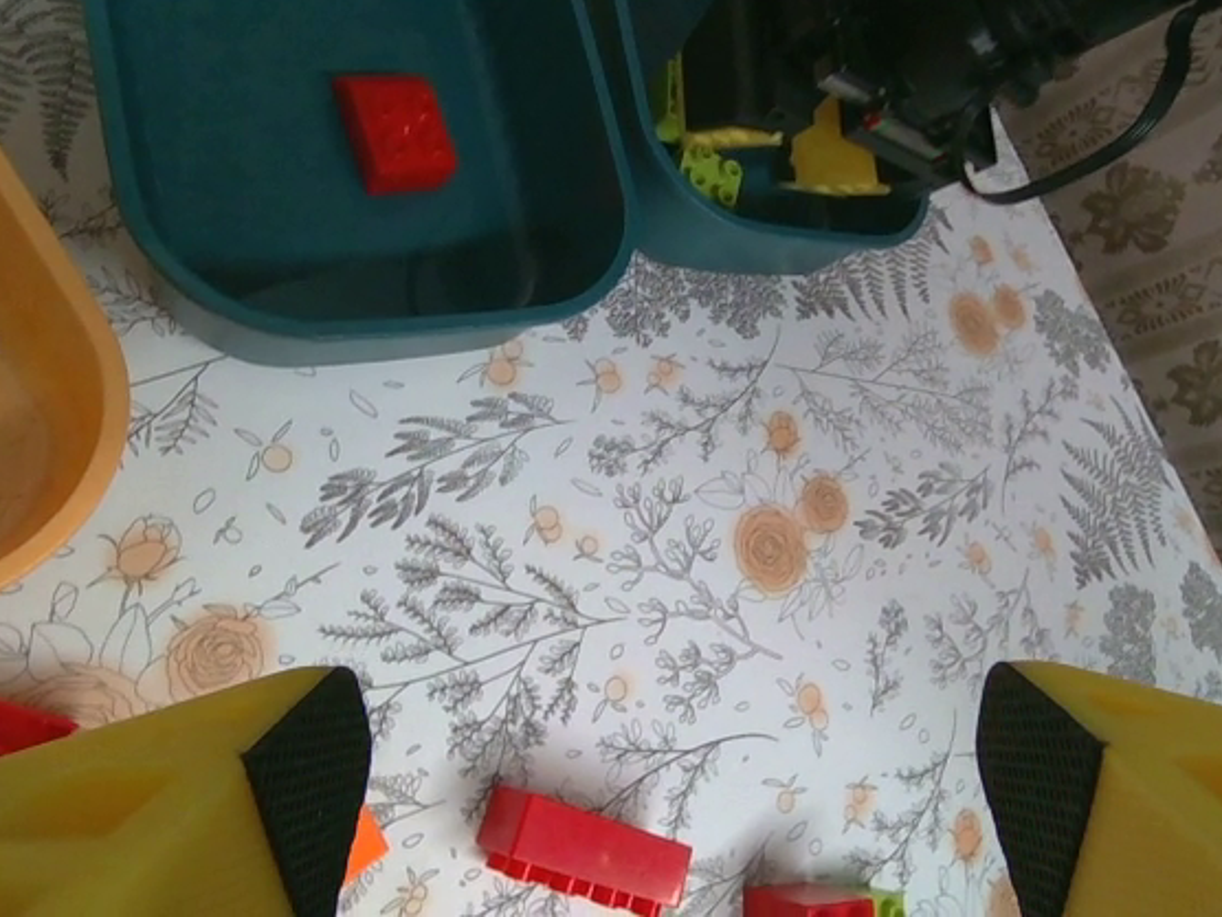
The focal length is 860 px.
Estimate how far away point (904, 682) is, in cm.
39.7
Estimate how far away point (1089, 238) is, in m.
0.641
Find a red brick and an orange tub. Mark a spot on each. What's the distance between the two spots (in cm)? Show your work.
Red brick: at (581, 852), depth ≈ 26.7 cm
Orange tub: at (12, 412), depth ≈ 24.8 cm
Offset in the image plane ≈ 21.6 cm
Depth offset = 26.7 − 24.8 = 1.9 cm
Total distance = √(offset in the image plane² + depth offset²) = √(21.6² + 1.9²) = 21.7 cm
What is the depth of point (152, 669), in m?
0.251
